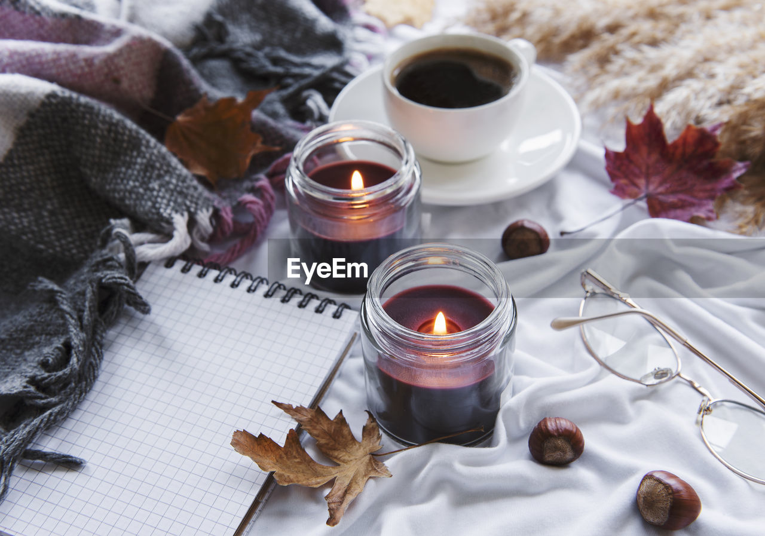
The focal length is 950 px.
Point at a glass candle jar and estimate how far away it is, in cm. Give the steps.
Pixel: (437, 343)
Endpoints: (435, 438), (440, 244)
Span in the image = √((440 - 435)² + (438 - 244)²) = 194 px
Actual span ≈ 8.5 cm
Depth = focal length · actual span / span in the image = 950 · 8.5 / 194 = 41.6 cm
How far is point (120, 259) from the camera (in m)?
0.481
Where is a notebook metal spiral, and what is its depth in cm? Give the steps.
Pixel: (256, 284)
Endpoints: (169, 259), (349, 308)
Span in the image = √((349 - 169)² + (308 - 259)²) = 187 px
Actual span ≈ 9.5 cm
Depth = focal length · actual span / span in the image = 950 · 9.5 / 187 = 48.3 cm
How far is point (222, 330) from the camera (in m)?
0.464
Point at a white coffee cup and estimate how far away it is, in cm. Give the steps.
Pixel: (458, 122)
Endpoints: (395, 128), (535, 58)
Span in the image = √((535 - 395)² + (128 - 58)²) = 157 px
Actual span ≈ 8.5 cm
Depth = focal length · actual span / span in the image = 950 · 8.5 / 157 = 51.4 cm
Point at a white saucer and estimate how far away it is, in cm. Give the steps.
Pixel: (499, 167)
Endpoints: (331, 119), (572, 153)
Span in the image = √((572 - 331)² + (153 - 119)²) = 243 px
Actual span ≈ 13.7 cm
Depth = focal length · actual span / span in the image = 950 · 13.7 / 243 = 53.6 cm
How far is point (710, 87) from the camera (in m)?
0.526
